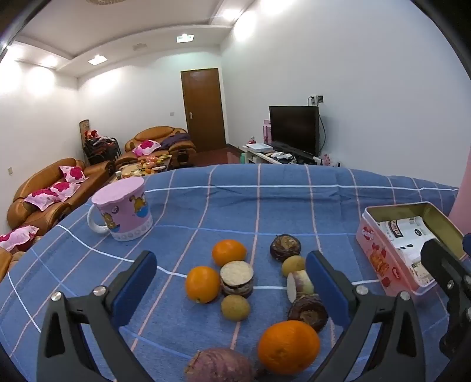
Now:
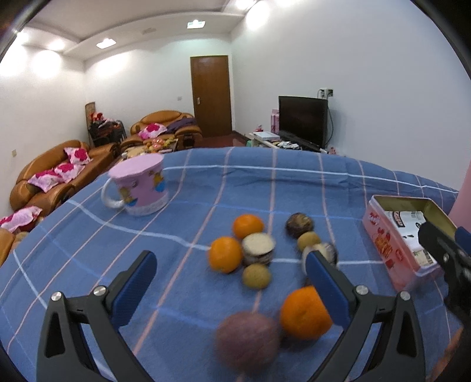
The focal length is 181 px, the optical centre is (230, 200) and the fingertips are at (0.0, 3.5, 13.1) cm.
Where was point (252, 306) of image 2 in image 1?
[230, 338]
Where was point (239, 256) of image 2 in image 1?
[217, 285]
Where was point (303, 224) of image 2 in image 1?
[289, 246]
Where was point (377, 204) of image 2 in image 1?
[371, 218]
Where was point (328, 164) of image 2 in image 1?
[317, 177]
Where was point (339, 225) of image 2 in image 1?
[330, 243]
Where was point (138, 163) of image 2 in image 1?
[119, 188]
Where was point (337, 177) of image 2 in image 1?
[327, 190]
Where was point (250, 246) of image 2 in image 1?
[228, 276]
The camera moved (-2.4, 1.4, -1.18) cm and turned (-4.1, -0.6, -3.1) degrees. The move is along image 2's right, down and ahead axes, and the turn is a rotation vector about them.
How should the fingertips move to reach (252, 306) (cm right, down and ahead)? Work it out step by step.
Match in image 1: (230, 338)
Lens distortion: too large to triangulate
Depth by eye: about 14.6 cm
Right of the camera: about 2.0 cm
Down from the camera: about 9.8 cm
Offset = (right, down, depth) - fingertips = (2.0, 9.8, 14.6) - (0.0, 3.5, 13.1) = (2.0, 6.3, 1.5) cm
Would closing now pinch that exact spot? no
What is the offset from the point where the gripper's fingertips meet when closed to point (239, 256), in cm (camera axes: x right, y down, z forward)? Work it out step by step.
Match in image 1: (217, 285)
Lens distortion: small
With the camera's turn undone = (217, 285) rotated by (4.1, 0.6, 3.1) degrees = (215, 269)
Parallax in x = 215 - 239 = -24 px
Pixels from centre = 215 - 230 = -15 px
Depth = (focal length * move right - pixels from centre * move ahead) / parallax = (181 * (-2.4) - (-15) * (-1.18)) / (-24) = (-434.4 - 17.7) / (-24) = -452.1 / (-24) = 18.8 cm
Right of the camera: about 1.0 cm
Down from the camera: about 6.0 cm
Offset = (right, down, depth) - fingertips = (1.0, 6.0, 18.8) - (0.0, 3.5, 13.1) = (1.0, 2.5, 5.7) cm
Would closing now pinch that exact spot? no
